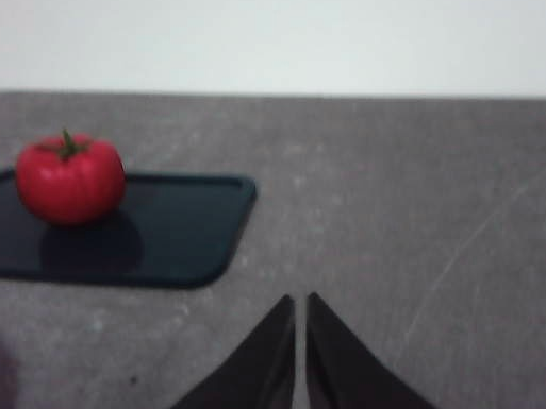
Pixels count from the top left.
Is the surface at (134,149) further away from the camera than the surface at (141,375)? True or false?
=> true
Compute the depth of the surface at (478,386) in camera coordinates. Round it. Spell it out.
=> twenty-six centimetres
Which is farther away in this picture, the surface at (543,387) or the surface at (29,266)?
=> the surface at (29,266)
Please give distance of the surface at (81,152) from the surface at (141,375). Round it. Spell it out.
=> nineteen centimetres
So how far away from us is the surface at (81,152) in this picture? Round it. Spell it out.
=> thirty-nine centimetres
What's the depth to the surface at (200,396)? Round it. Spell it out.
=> eight centimetres
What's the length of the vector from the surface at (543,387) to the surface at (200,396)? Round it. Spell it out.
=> twenty-five centimetres
